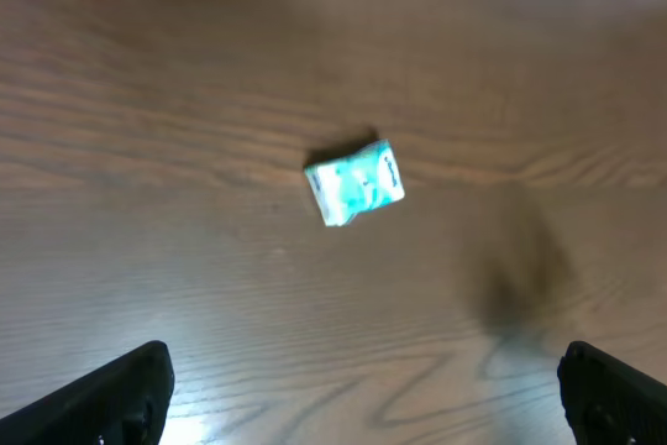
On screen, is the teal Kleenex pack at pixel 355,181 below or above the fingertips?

above

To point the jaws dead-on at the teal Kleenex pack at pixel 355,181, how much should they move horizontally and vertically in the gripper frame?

left by 0.2in and down by 1.5in

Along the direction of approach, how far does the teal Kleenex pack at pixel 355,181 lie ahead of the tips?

9.1in

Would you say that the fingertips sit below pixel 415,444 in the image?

no

